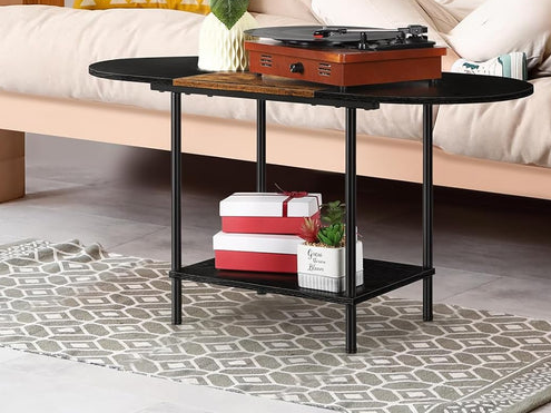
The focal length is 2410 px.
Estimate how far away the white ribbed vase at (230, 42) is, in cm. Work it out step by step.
Endpoints: (211, 12), (211, 72)
Physical span ≈ 9.9 cm
Span in the image = 72 - 12 = 60 px
Depth = focal length × physical span / span in the image = 2410 × 9.9 / 60 = 397.6 cm
